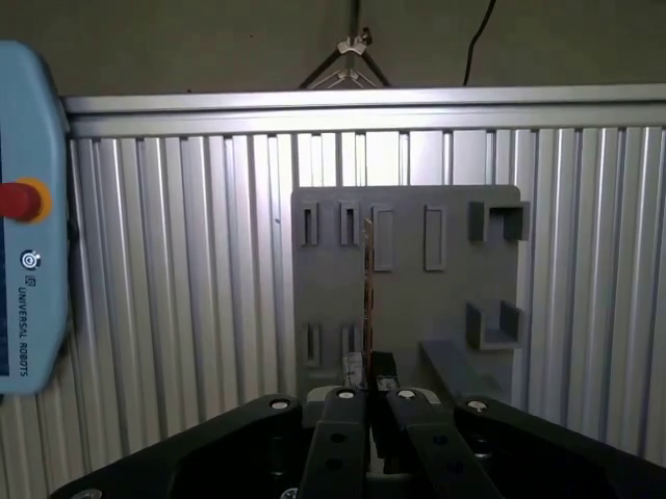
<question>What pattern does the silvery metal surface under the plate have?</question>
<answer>Parallel ridges and grooves</answer>
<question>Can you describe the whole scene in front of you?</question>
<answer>I'm looking at a ribbed, silvery metal surface with a grey plate on it that has several raised holders and slots. My black gripper reaches in from the bottom, with a thin, upright brownish piece at its fingertips. On the left is part of a light blue Universal Robots control pendant with a red button.</answer>
<question>Give the depth of the grey fixture plate at pixel column 406, row 208 relative to the camera. Measure in centimetres.</question>
<answer>36.6 cm</answer>
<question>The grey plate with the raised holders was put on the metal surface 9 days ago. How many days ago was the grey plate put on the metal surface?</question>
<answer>The grey plate was put there 9 days ago.</answer>
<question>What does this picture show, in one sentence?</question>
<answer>It shows a black robot gripper over a grey plate with raised holders on a ribbed metal surface, next to a blue robot control pendant.</answer>
